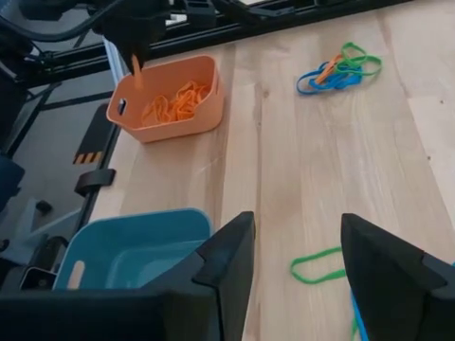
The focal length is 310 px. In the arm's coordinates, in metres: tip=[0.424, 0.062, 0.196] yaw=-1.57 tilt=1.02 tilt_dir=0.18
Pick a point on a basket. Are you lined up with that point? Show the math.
Basket: at (168, 99)
Spot straight below the gripper: (343, 326)
Error right in the image ≈ -0.221 m
Error up in the image ≈ 0.320 m
Image right, in the arm's axes = (cos(yaw), sin(yaw)) = (cos(-1.57), sin(-1.57)) = (0.001, -1.000)
Image up, in the arm's axes = (-sin(yaw), cos(yaw)) = (1.000, 0.001)
Move = error right · image right + error up · image up = -0.221 · (0.001, -1.000) + 0.320 · (1.000, 0.001) = (0.320, 0.221) m
Goal = tip + move = (0.424, 0.062) + (0.320, 0.221) = (0.744, 0.283) m
Length of the move = √(0.320² + 0.221²) = 0.389 m
Lined up (within 0.02 m)? 0.389 ≥ 0.02, so no
